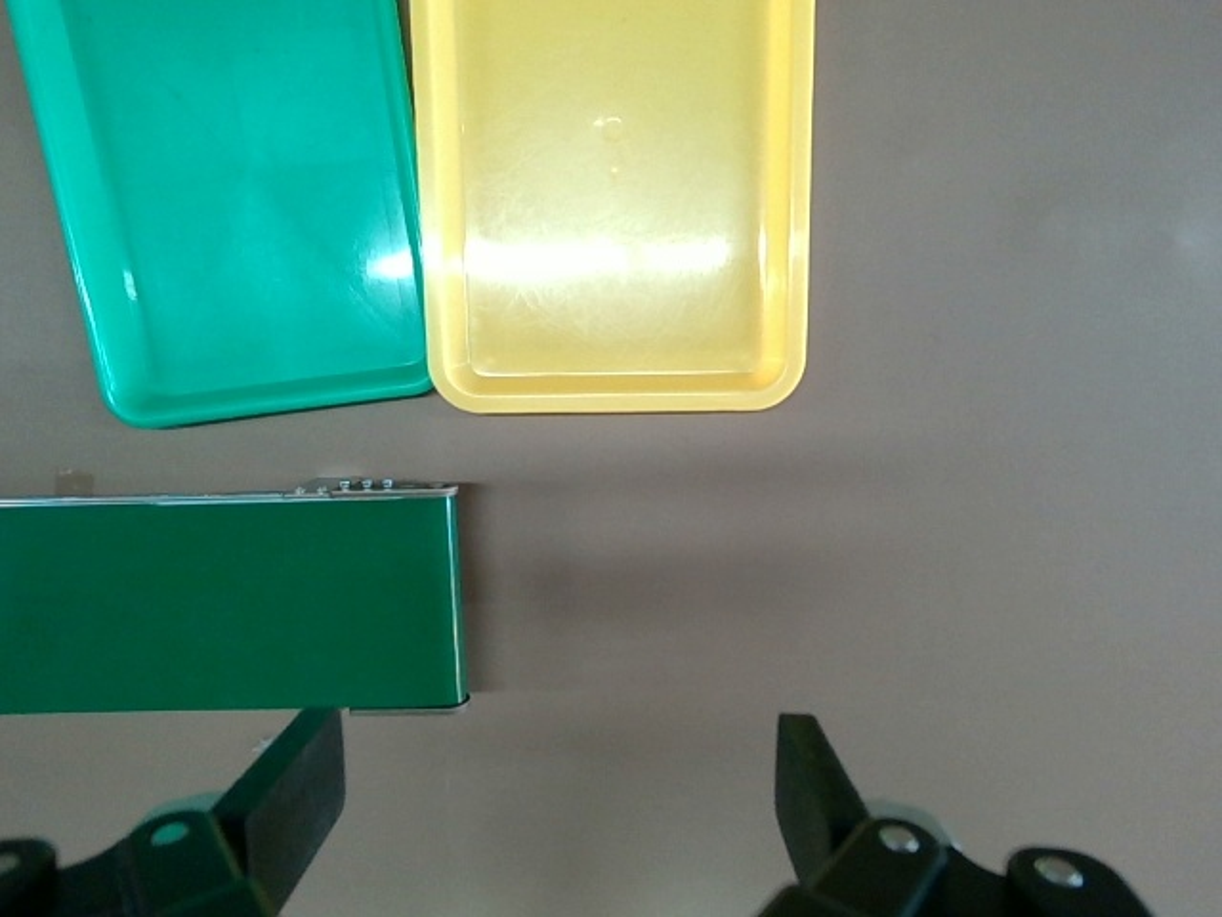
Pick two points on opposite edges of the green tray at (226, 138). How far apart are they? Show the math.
True size ≈ 24.1 cm
Edge pixels: (61, 216), (412, 176)
Size in pixels = √((412 − 61)² + (216 − 176)²) = 353 px
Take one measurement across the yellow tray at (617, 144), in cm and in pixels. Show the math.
True size ≈ 26.5 cm
Edge pixels: (421, 206), (808, 206)
Size in pixels = 808 − 421 = 387 px
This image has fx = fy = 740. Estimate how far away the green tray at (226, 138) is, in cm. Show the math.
Depth = focal length × true size / size in pixels = 740 × 24.1 / 353 = 50.5 cm
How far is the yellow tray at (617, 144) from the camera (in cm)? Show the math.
Depth = focal length × true size / size in pixels = 740 × 26.5 / 387 = 50.7 cm
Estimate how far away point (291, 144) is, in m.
0.519
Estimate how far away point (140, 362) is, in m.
0.543
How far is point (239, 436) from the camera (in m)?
0.556
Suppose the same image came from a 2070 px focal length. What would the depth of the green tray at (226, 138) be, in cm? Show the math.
Depth = focal length × true size / size in pixels = 2070 × 24.1 / 353 = 141.3 cm
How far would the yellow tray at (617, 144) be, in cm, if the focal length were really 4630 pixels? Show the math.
Depth = focal length × true size / size in pixels = 4630 × 26.5 / 387 = 317.0 cm
